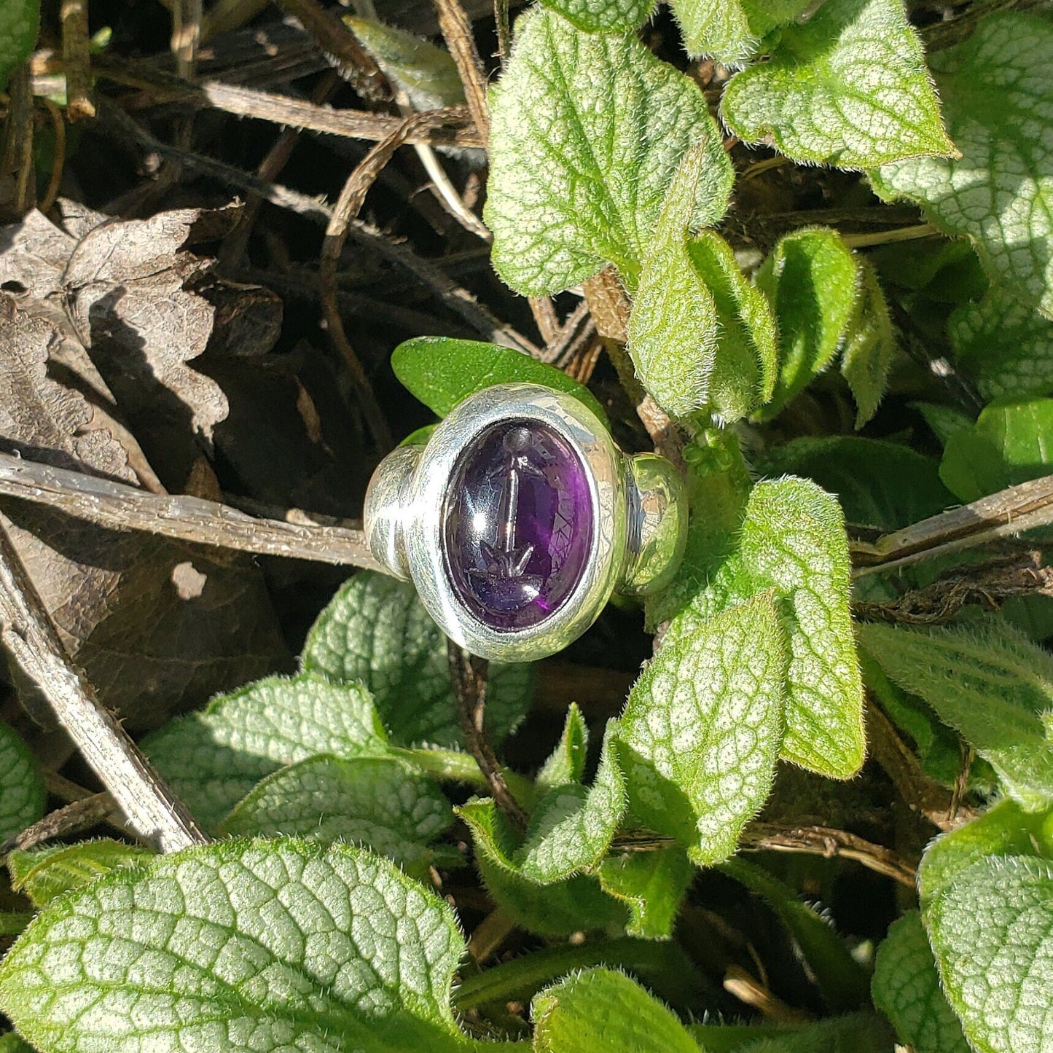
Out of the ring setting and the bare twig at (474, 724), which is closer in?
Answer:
The ring setting.
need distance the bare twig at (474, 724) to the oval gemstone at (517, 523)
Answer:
1.1 in.
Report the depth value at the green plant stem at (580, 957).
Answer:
5.3 in.
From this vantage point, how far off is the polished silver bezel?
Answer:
4.6 in.
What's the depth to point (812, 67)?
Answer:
5.1 in.
